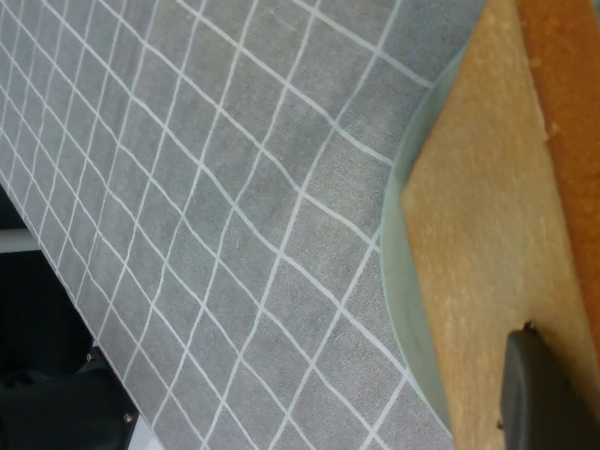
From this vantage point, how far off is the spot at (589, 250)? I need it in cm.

8.3 cm

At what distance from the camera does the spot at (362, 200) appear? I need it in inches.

10.9 in

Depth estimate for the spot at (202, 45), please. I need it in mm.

380 mm

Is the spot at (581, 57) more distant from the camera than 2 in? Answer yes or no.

Yes

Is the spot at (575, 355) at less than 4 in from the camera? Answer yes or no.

Yes

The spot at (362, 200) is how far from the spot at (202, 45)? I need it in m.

0.175 m

